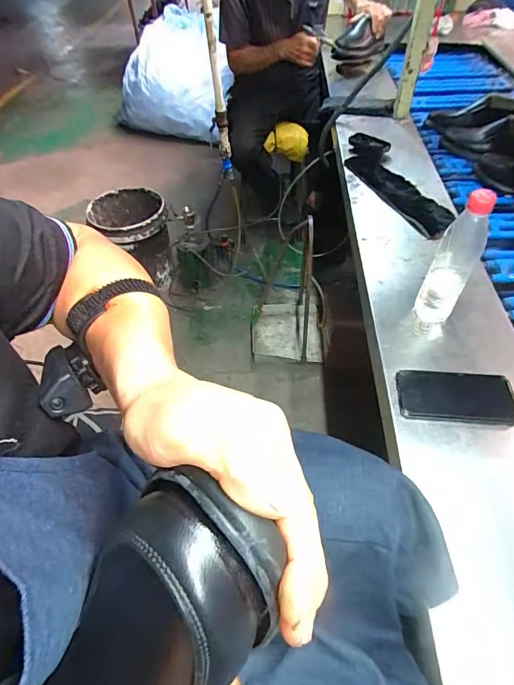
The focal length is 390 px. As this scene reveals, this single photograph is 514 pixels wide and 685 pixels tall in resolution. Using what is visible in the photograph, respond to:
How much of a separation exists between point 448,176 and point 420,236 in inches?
15.71

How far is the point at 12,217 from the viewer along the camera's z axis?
0.29 m

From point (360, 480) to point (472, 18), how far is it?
2725 millimetres

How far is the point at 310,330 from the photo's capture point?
5.733 ft

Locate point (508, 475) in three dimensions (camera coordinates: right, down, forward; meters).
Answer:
(0.333, 0.176, 0.516)

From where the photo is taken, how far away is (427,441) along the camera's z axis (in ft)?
1.82

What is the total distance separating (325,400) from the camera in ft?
4.98

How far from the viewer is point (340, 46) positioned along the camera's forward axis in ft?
5.21

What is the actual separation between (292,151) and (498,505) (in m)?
1.82

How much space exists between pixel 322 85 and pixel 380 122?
63.3cm

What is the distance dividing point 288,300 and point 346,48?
41.67 inches

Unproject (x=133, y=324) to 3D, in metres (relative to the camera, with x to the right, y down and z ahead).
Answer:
(-0.084, -0.012, 0.266)

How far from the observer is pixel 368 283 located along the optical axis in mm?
777

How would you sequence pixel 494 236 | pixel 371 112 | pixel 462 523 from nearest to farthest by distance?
1. pixel 462 523
2. pixel 494 236
3. pixel 371 112

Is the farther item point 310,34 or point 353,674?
point 310,34

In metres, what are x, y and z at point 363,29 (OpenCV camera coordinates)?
(0.414, -1.222, 1.521)

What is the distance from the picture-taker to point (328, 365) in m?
1.59

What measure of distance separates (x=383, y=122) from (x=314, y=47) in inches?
22.93

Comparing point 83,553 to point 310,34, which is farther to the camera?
point 310,34

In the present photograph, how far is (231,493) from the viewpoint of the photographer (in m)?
0.15

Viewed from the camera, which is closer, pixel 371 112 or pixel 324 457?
pixel 324 457

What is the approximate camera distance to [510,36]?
6.315 feet

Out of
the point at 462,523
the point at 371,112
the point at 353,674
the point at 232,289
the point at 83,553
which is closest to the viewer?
the point at 83,553
